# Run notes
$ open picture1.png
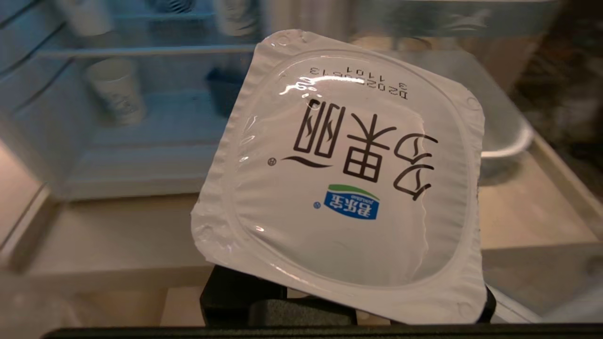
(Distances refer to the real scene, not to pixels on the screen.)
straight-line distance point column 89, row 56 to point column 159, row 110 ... 15.2 centimeters
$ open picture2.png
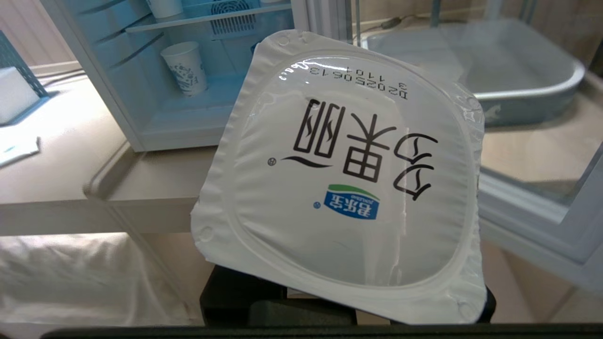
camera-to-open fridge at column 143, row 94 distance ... 55.7 centimeters
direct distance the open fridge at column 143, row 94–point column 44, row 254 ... 69.8 centimeters
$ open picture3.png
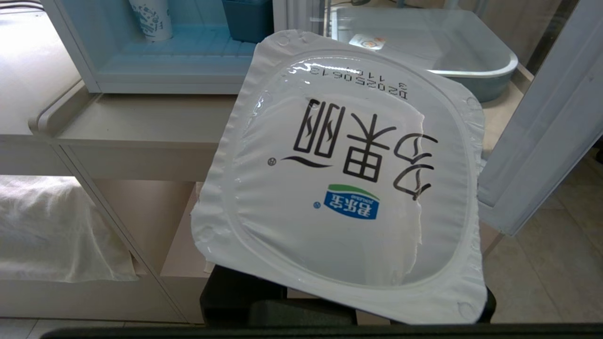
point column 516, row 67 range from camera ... 54.3 centimeters
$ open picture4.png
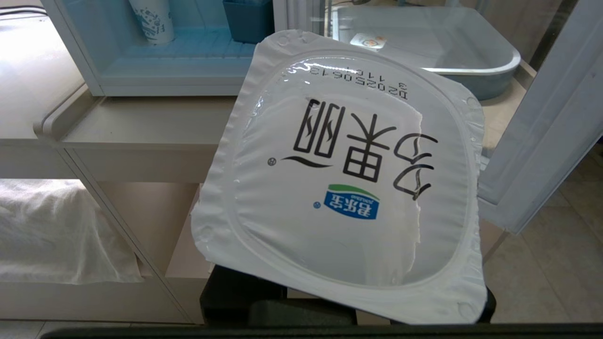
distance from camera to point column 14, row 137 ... 48.7 centimeters
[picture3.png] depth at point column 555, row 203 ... 149.7 centimeters
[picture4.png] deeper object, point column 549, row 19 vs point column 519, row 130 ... Point column 549, row 19
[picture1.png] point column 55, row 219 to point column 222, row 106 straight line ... 30.7 centimeters
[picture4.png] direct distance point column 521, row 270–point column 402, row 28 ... 114.2 centimeters
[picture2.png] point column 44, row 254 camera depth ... 89.5 centimeters
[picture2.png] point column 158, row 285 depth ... 83.2 centimeters
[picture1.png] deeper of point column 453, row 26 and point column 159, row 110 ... Point column 159, row 110
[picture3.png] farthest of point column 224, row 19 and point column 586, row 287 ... Point column 586, row 287
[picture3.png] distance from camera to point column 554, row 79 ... 23.4 centimeters
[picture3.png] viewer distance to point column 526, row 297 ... 121.8 centimeters
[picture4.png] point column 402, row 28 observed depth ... 77.4 centimeters
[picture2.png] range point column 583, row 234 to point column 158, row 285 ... 89.4 centimeters
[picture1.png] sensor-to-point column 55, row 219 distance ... 46.1 centimeters
